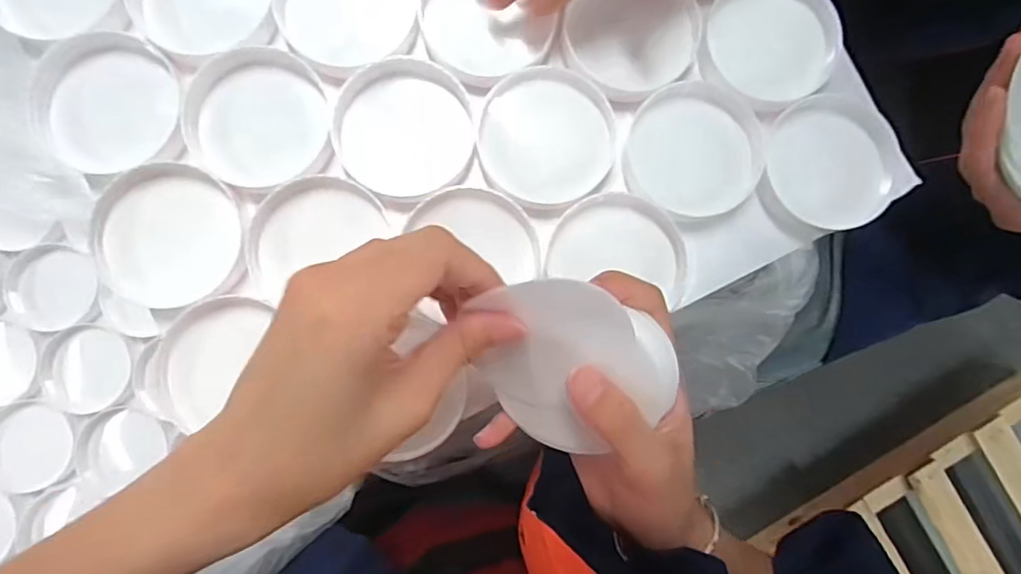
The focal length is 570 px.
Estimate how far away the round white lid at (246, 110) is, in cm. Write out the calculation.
Edge pixels: (181, 120), (330, 120)
True size ≈ 8.3 cm
Apparent size = 330 - 181 = 149 px
Depth = focal length * true size / apparent size = 570 * 8.3 / 149 = 31.8 cm
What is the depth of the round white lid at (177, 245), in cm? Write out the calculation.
Edge pixels: (92, 236), (242, 236)
True size ≈ 8.1 cm
Apparent size = 242 - 92 = 150 px
Depth = focal length * true size / apparent size = 570 * 8.1 / 150 = 30.8 cm
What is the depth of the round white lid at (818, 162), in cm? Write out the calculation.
Edge pixels: (826, 93), (826, 231)
True size ≈ 7.9 cm
Apparent size = 231 - 93 = 138 px
Depth = focal length * true size / apparent size = 570 * 7.9 / 138 = 32.6 cm
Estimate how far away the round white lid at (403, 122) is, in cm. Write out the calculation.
Edge pixels: (404, 56), (404, 205)
True size ≈ 8.4 cm
Apparent size = 205 - 56 = 149 px
Depth = focal length * true size / apparent size = 570 * 8.4 / 149 = 32.1 cm
